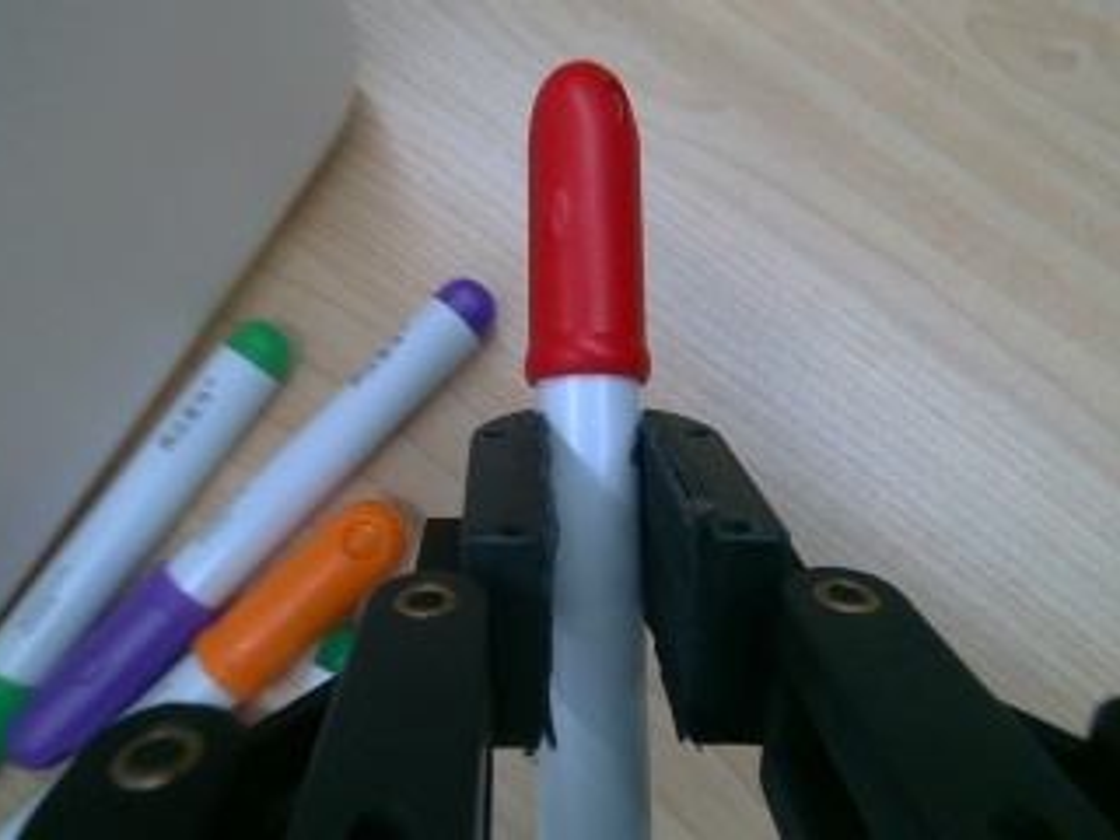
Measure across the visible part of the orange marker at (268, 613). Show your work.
Physical size ~ 1.6 cm
Endpoints: (249, 591), (302, 652)
Size in pixels = sqrt((302 - 249)**2 + (652 - 591)**2) = 81 px
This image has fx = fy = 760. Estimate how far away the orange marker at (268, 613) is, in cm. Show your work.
Distance = focal length * physical size / size in pixels = 760 * 1.6 / 81 = 15.0 cm
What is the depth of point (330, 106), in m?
0.170
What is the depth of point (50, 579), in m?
0.153
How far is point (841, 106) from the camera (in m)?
0.187
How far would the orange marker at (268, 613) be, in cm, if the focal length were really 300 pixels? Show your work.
Distance = focal length * physical size / size in pixels = 300 * 1.6 / 81 = 5.9 cm
